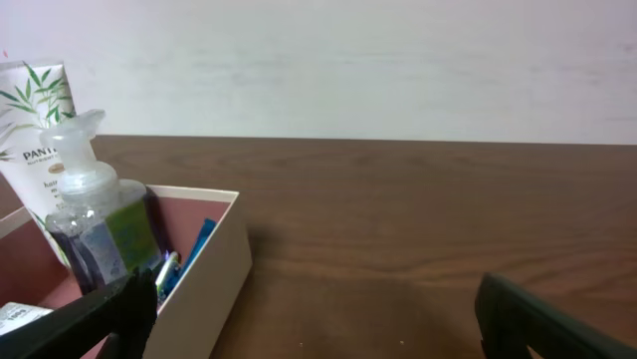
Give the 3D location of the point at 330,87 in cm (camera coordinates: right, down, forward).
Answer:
(2.7, -16.0, 57.2)

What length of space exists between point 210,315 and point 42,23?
66.9 centimetres

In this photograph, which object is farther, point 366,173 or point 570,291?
point 366,173

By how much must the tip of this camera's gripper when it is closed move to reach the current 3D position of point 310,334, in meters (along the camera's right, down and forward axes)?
(-0.004, 0.097, 0.176)

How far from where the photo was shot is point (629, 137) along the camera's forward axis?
54.7cm

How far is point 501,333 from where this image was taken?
83 mm

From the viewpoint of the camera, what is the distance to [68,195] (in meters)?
0.24

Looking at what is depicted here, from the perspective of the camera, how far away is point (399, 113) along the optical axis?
579 mm

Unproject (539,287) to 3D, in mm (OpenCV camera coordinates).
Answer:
(213, 104, 304)

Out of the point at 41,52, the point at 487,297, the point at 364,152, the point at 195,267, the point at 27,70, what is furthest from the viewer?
the point at 41,52

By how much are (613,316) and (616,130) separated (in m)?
0.42

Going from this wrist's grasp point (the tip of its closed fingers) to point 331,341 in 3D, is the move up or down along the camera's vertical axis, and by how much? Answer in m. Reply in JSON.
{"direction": "down", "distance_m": 0.100}

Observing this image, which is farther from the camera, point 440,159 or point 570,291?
point 440,159

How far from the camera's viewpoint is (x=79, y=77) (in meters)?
0.64

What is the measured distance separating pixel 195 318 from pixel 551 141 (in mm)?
629

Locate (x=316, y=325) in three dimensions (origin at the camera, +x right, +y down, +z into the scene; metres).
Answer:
(0.000, 0.127, 0.278)

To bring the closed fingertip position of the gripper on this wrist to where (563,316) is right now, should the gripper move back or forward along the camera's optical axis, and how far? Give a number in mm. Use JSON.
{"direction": "back", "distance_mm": 27}

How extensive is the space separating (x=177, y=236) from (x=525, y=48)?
1.844ft

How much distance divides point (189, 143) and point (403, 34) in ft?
1.42

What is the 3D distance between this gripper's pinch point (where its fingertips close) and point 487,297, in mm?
49

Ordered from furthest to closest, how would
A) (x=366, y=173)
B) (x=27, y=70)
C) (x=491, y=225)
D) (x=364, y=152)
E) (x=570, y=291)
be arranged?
(x=364, y=152) → (x=366, y=173) → (x=491, y=225) → (x=570, y=291) → (x=27, y=70)

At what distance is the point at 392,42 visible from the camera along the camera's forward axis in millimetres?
521

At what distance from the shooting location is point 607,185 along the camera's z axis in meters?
0.45

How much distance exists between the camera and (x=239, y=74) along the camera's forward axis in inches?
23.01

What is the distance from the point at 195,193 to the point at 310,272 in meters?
0.14

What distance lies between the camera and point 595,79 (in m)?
0.51

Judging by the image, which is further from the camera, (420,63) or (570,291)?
(420,63)
